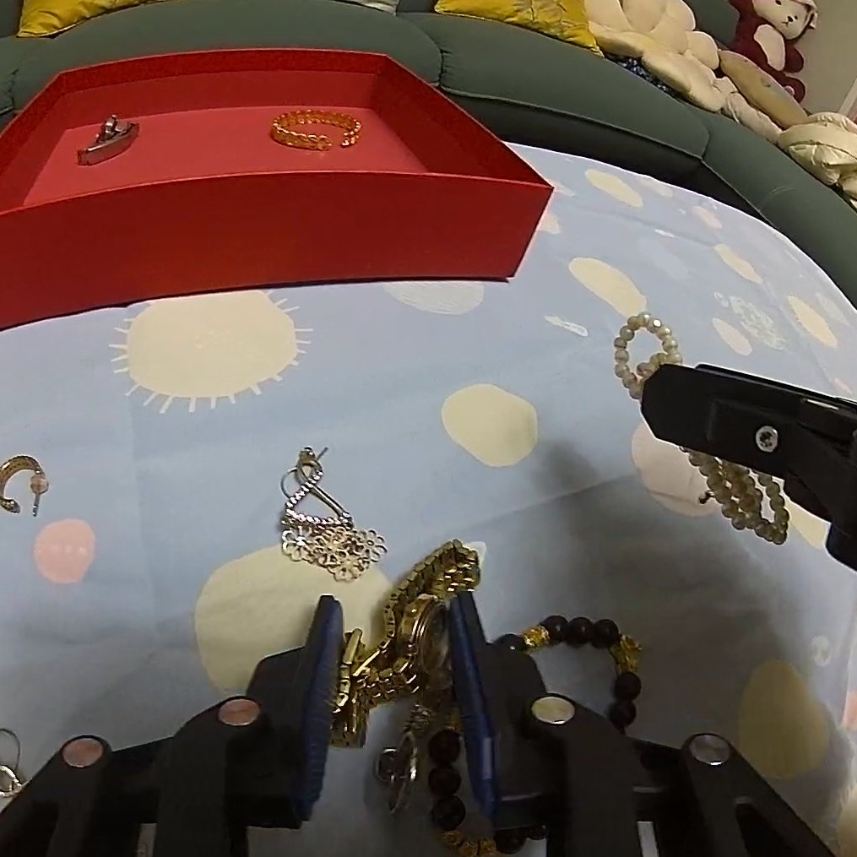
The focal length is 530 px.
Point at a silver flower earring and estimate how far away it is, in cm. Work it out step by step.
Location: (326, 521)
Endpoints: (281, 544), (342, 505)
Size in the image = sqrt((342 - 281)**2 + (544 - 505)**2) = 72 px
Actual size ~ 2.0 cm
Depth = focal length * actual size / size in the image = 530 * 2.0 / 72 = 14.7 cm
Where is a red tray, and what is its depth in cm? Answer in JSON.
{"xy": [227, 228], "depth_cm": 15.8}
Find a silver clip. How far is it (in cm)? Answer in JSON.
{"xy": [108, 143], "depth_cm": 22.5}
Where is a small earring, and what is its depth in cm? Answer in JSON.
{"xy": [1, 766], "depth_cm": 8.5}
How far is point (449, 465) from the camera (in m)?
0.16
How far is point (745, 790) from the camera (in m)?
0.05
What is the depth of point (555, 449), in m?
0.17
